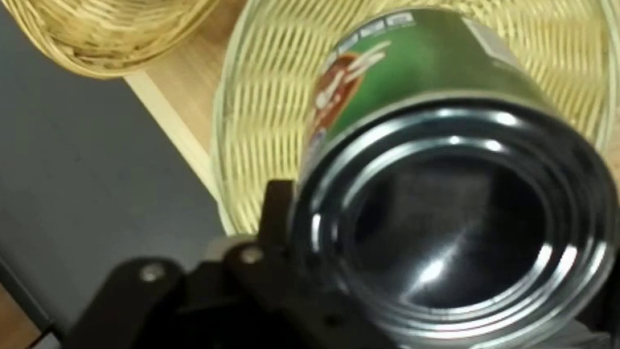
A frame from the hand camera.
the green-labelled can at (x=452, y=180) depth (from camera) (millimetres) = 123
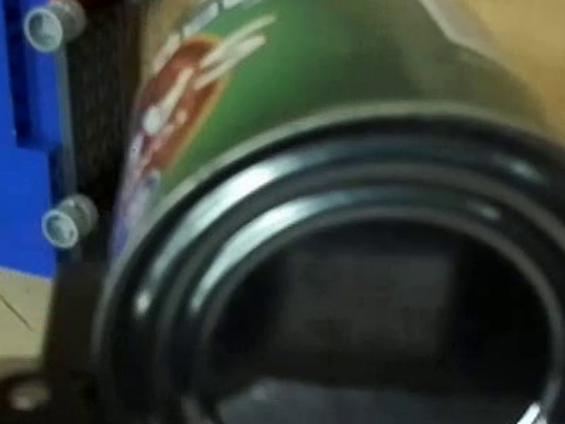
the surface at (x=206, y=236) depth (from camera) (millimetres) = 121
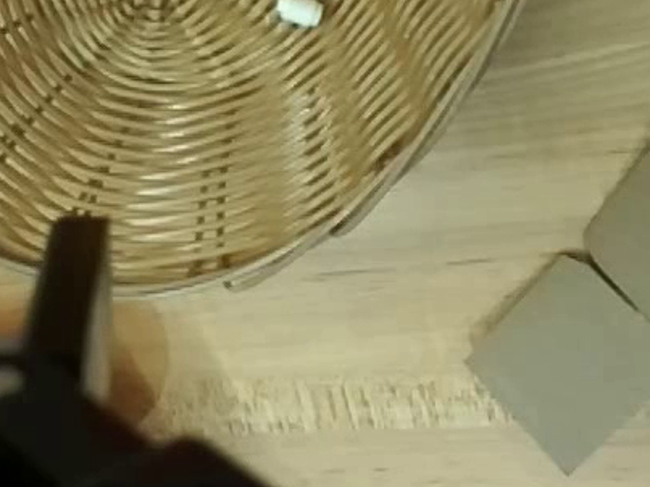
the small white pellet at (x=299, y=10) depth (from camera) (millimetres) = 313
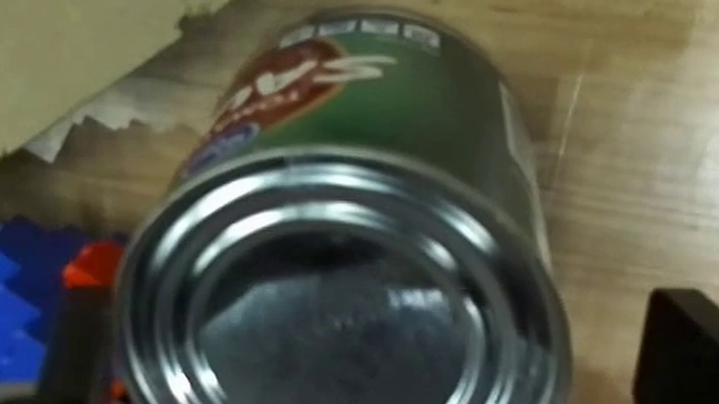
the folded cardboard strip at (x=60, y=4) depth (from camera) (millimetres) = 185
